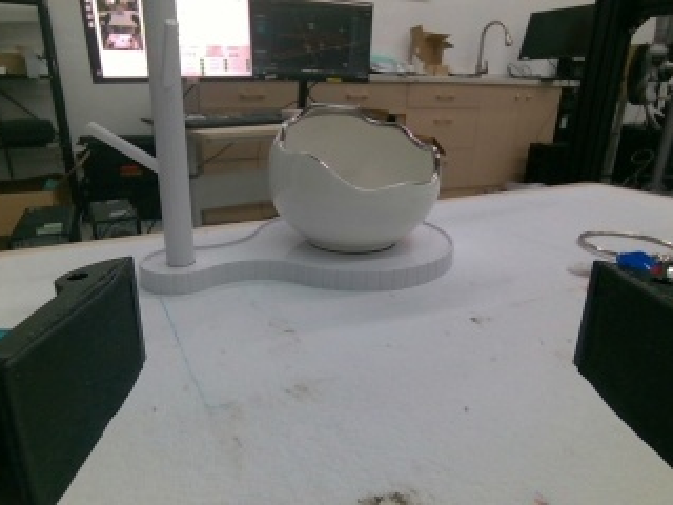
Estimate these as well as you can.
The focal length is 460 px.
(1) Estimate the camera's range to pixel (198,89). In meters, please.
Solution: 2.354 meters from the camera.
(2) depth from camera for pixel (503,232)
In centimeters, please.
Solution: I'd say 46.4 centimeters.
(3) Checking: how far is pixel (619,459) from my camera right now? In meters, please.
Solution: 0.185 meters.
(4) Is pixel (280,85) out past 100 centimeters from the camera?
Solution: Yes
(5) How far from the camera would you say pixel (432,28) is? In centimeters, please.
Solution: Approximately 307.5 centimeters.
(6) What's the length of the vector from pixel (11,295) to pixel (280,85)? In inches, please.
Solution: About 94.7 inches, straight-line.
